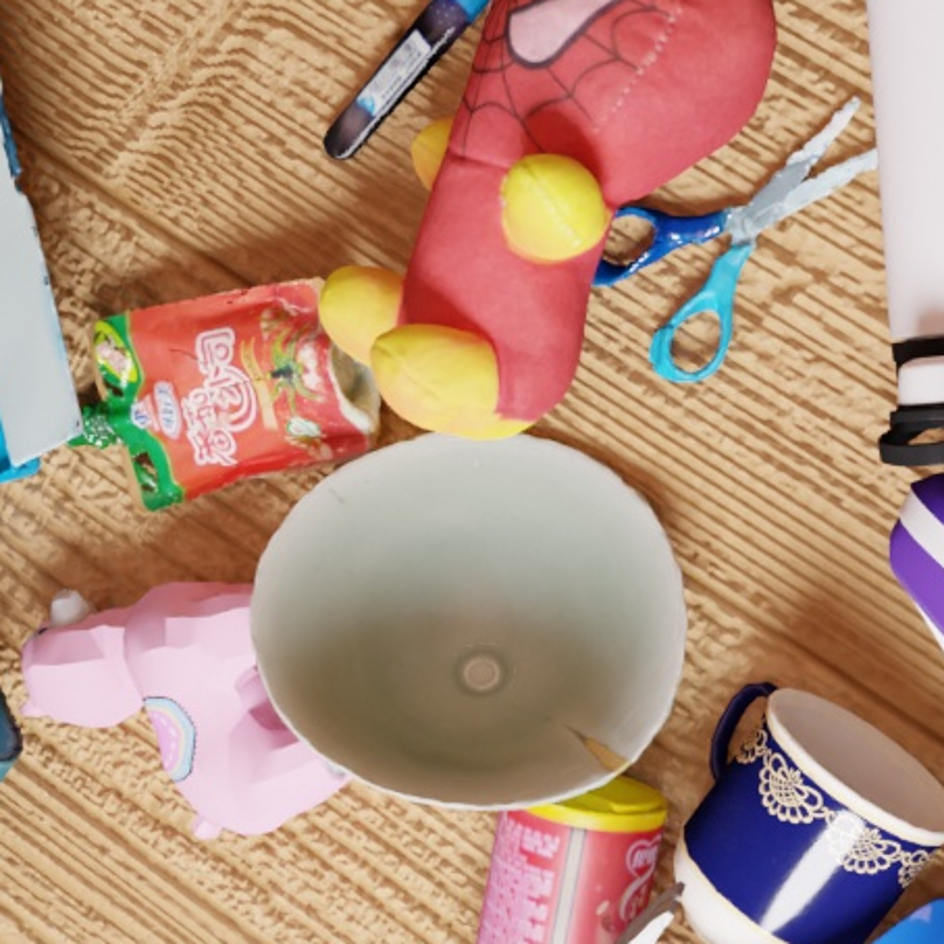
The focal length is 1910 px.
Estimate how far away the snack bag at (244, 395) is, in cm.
82.0
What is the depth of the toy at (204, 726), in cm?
82.3
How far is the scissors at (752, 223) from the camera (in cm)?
73.8
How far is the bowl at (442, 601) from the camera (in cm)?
76.7
